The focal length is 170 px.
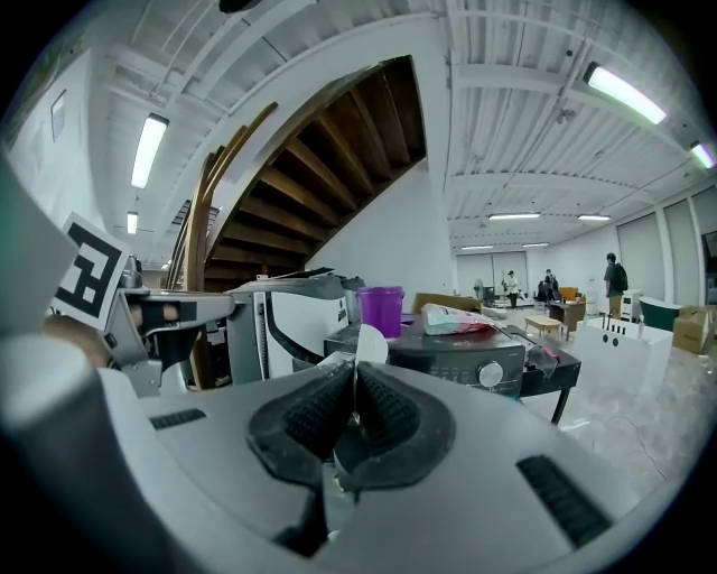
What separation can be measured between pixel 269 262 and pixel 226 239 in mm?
604

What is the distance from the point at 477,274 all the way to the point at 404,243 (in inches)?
149.91

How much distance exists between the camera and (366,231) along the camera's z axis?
195.7 centimetres

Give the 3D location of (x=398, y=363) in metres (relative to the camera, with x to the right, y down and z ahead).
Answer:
(0.107, 0.218, 0.416)

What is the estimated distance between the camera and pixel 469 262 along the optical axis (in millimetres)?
4315

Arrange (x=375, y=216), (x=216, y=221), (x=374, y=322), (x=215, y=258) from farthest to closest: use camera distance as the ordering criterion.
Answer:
(x=375, y=216) > (x=215, y=258) > (x=216, y=221) > (x=374, y=322)

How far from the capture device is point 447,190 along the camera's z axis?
7.347 feet

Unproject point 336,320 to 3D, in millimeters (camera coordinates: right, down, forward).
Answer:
(-111, 201, 872)

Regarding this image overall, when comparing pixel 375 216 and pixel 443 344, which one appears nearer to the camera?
pixel 443 344

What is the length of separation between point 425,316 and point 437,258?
1.433 metres

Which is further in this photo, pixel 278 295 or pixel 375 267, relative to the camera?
pixel 375 267

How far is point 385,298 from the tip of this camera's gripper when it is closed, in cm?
43.0

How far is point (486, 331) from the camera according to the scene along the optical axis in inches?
18.68

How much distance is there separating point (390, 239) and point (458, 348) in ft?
5.425

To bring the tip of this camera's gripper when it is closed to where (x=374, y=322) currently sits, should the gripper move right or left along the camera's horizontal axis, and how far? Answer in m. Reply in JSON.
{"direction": "right", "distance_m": 0.062}

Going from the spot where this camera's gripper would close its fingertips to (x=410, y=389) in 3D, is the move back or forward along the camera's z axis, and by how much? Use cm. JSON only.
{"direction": "back", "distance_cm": 3.6}

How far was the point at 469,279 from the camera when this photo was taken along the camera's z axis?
4358 millimetres

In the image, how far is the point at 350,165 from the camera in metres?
1.321

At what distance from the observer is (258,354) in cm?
75.0

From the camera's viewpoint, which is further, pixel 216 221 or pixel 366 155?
pixel 366 155

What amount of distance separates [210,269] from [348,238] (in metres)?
1.547

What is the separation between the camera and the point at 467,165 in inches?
71.24

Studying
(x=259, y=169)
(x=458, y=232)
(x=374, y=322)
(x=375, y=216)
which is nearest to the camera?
(x=374, y=322)

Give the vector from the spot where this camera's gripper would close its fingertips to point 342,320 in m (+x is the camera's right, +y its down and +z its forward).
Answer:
(-0.081, 0.163, 0.832)

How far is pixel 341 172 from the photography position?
1418mm

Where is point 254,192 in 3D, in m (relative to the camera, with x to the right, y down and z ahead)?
(-0.807, -0.703, 1.117)

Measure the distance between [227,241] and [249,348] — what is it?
1099 mm
